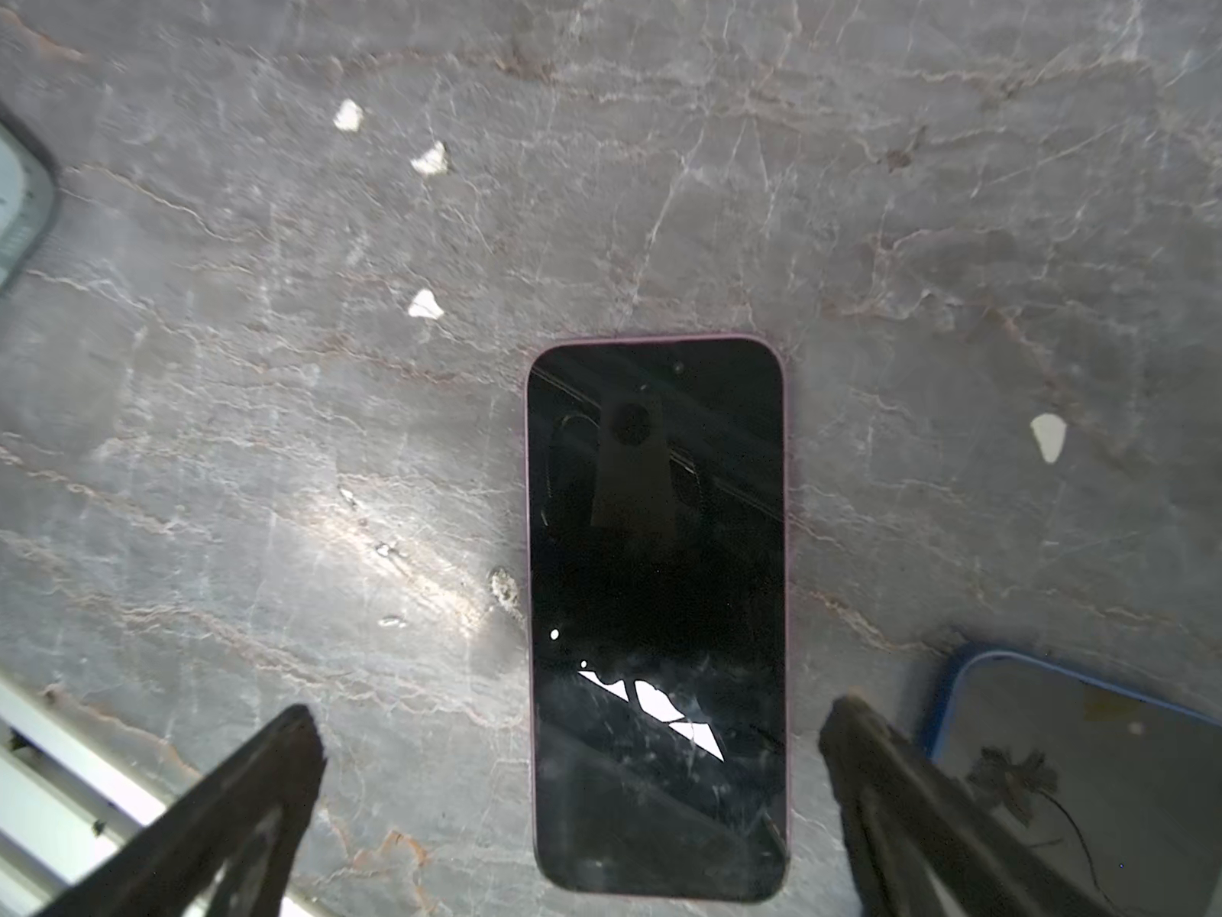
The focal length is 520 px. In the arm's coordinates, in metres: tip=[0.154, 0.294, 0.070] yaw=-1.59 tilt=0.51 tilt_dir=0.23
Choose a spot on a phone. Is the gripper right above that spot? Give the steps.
Phone: pixel (657, 422)
Going straight down, the gripper lands at: (591, 635)
Offset right in the image ≈ 0.019 m
Offset up in the image ≈ 0.056 m
Image right, in the arm's axes = (cos(yaw), sin(yaw)) = (cos(-1.59), sin(-1.59)) = (-0.019, -1.000)
Image up, in the arm's axes = (-sin(yaw), cos(yaw)) = (1.000, -0.019)
Move = offset right * image right + offset up * image up = 0.019 * (-0.019, -1.000) + 0.056 * (1.000, -0.019) = (0.056, -0.020) m
New position = tip + move = (0.154, 0.294) + (0.056, -0.020) = (0.210, 0.274) m
Length of the move = sqrt(0.056^2 + (-0.020)^2) = 0.059 m
Lined up (within 0.02 m)? 0.059 >= 0.02, so no
